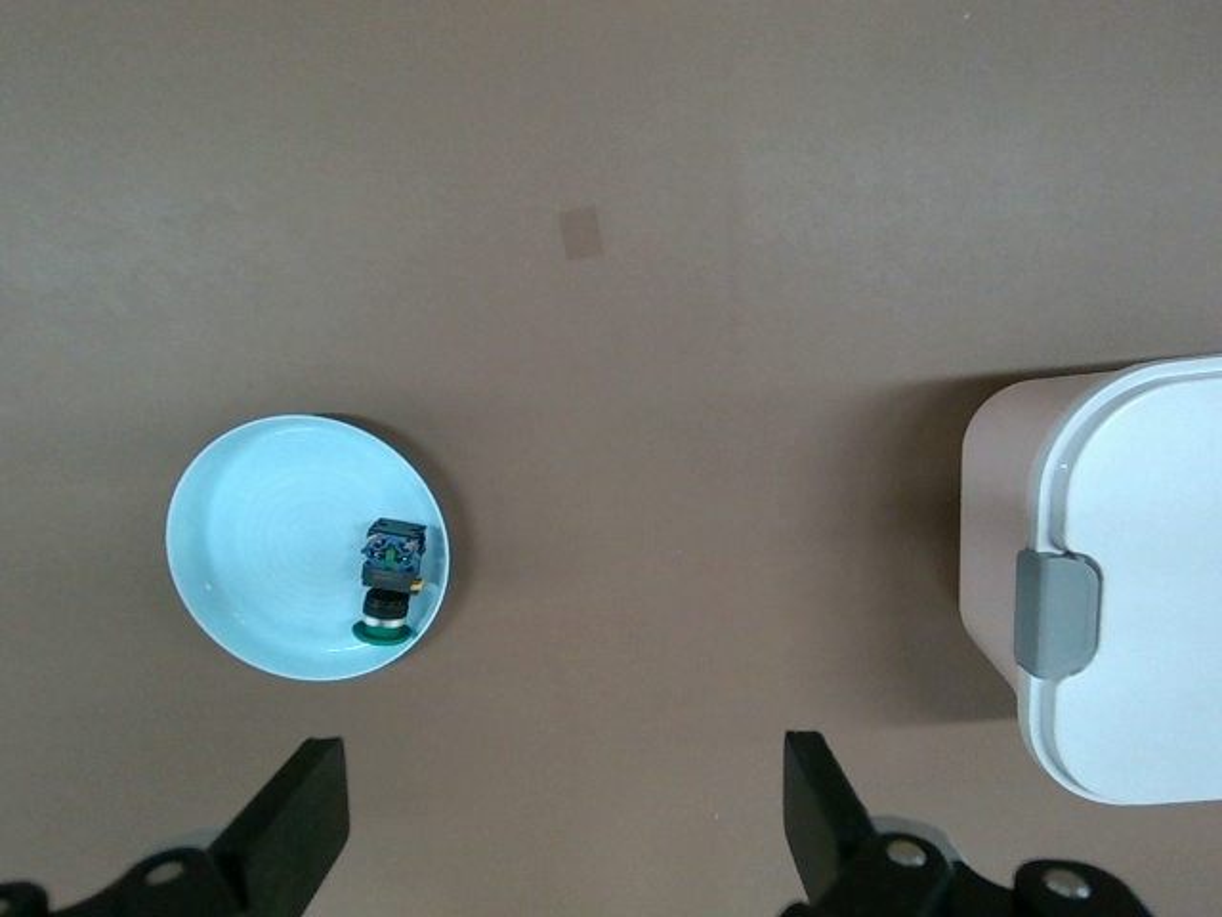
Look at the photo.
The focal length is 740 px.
Prompt: the round light blue dish at (273, 507) how wide
In m, please.
Response: 0.184 m

Prompt: Checking: how far is the round light blue dish at (273, 507) from my camera right now (m)?
Response: 0.495 m

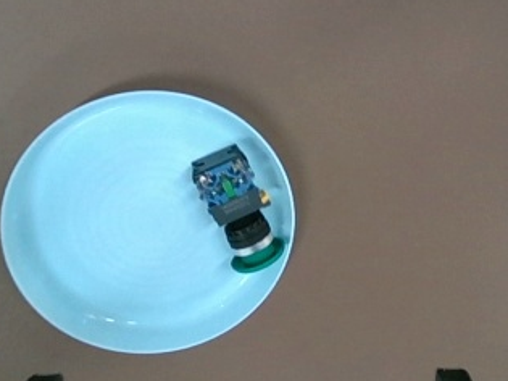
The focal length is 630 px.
Prompt: Checking: how far is the round light blue dish at (115, 247) from my camera right now (m)?
Response: 0.418 m

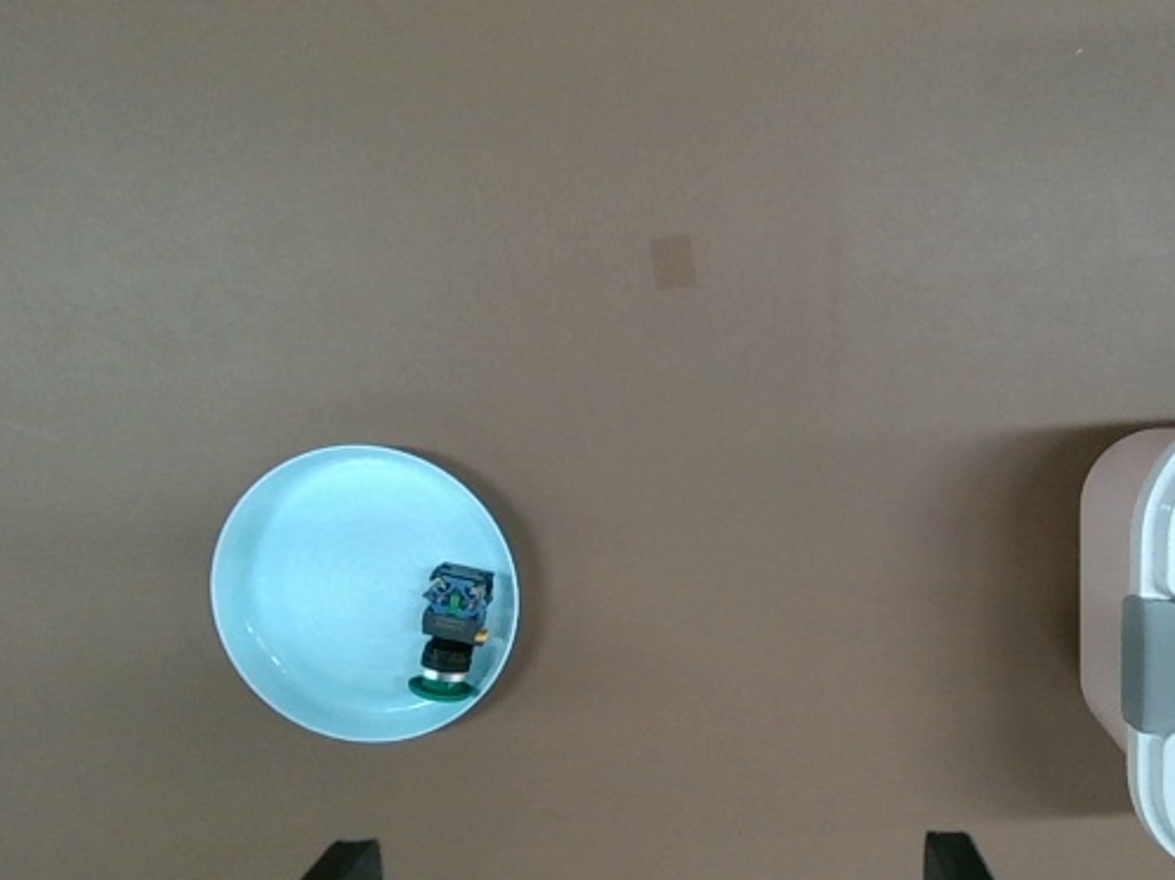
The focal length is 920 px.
Prompt: Checking: how far is the round light blue dish at (329, 548) from my camera right now (m)?
Response: 0.561 m

